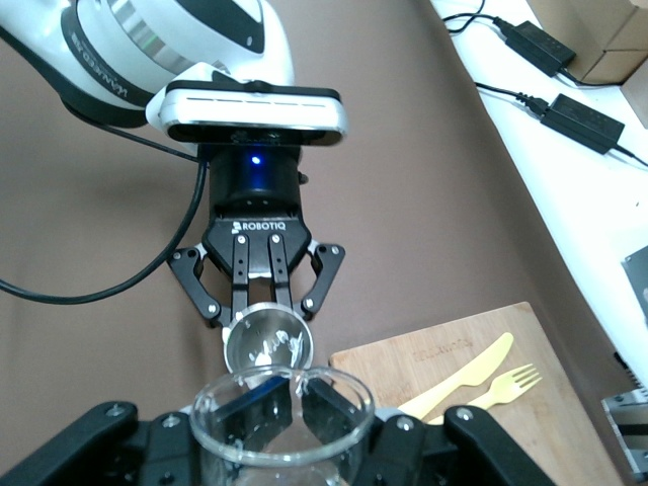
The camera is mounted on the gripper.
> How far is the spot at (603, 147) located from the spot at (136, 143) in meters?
0.670
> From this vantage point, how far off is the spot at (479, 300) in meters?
0.457
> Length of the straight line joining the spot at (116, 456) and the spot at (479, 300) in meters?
0.427
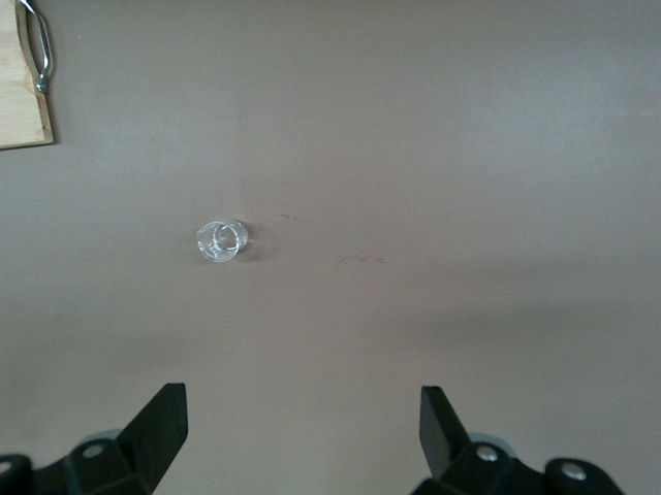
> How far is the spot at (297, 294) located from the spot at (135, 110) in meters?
0.315
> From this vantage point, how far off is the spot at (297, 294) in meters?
0.542
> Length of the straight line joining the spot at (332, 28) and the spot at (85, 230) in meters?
0.413
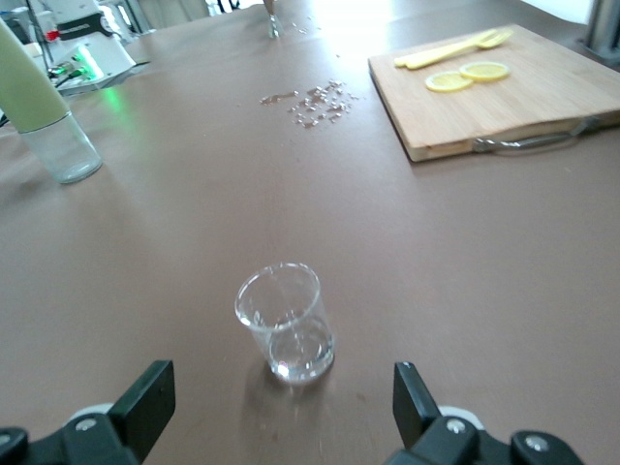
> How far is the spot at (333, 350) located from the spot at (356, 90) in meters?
0.441
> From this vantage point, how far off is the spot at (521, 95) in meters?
0.407
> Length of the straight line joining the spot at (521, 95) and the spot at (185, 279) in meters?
0.398
